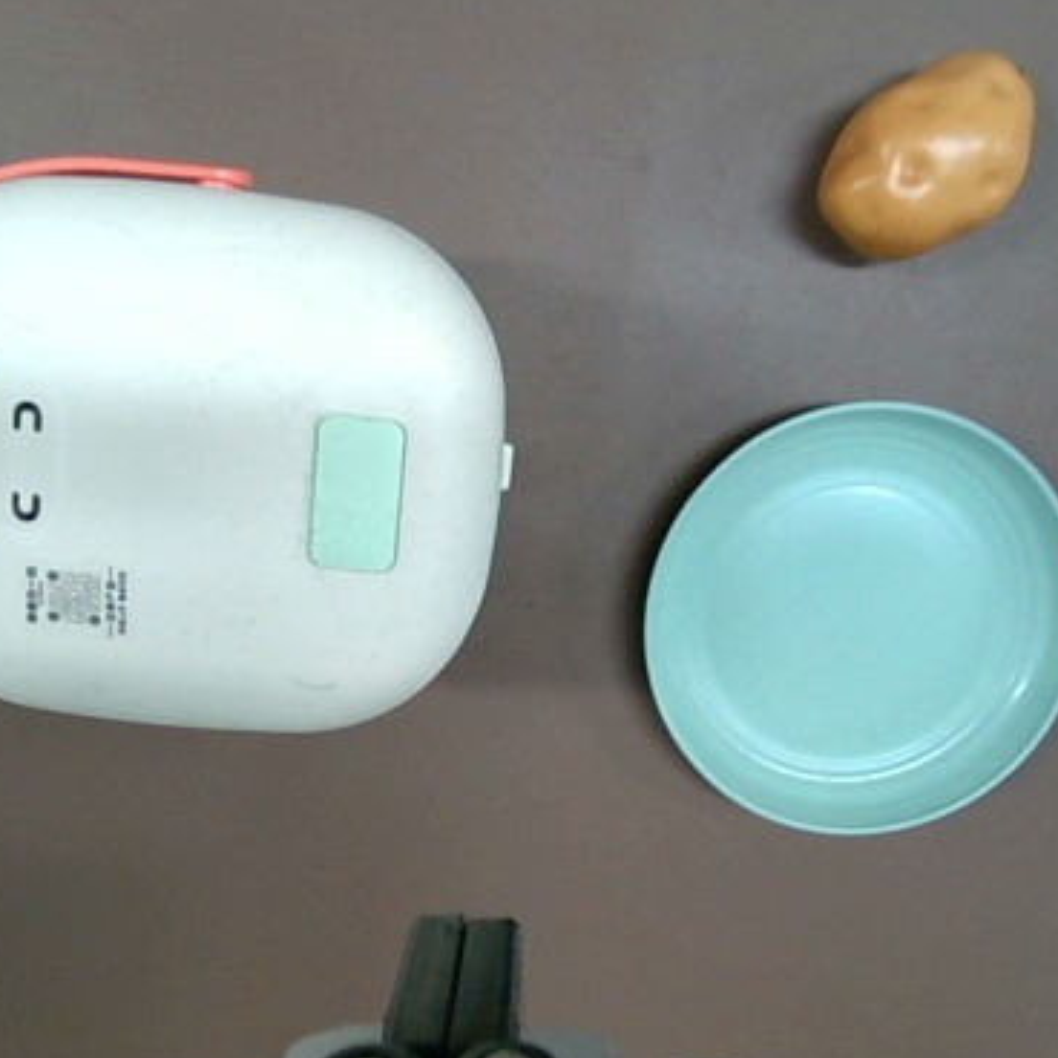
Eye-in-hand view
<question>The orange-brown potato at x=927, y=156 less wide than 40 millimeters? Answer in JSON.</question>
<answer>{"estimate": false}</answer>
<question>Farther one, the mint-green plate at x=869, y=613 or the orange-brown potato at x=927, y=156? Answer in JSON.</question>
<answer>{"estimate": "mint-green plate"}</answer>
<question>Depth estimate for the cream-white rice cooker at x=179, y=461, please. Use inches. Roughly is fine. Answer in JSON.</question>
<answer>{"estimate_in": 12}</answer>
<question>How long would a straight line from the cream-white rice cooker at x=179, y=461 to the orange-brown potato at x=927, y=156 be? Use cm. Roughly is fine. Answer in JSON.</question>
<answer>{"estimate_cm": 30}</answer>
